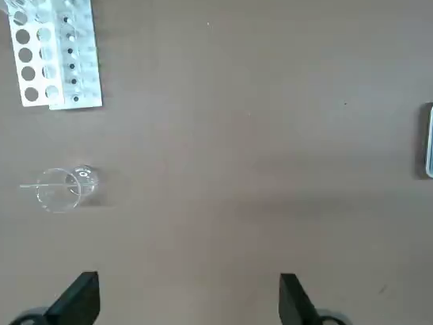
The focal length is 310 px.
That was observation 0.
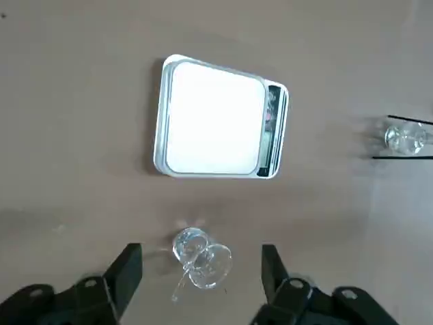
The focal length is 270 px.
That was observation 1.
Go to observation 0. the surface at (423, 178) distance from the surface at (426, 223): 9.6 centimetres.
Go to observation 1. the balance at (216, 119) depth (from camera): 34.4 centimetres.
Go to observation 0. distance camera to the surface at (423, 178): 61.9 centimetres.
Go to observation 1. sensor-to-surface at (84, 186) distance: 31.0 centimetres.
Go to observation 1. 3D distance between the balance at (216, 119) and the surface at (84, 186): 17.9 centimetres.
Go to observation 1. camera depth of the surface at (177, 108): 31.8 centimetres.
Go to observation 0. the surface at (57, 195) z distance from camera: 60.7 centimetres.
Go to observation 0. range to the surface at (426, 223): 62.8 centimetres.
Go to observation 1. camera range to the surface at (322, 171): 50.4 centimetres.
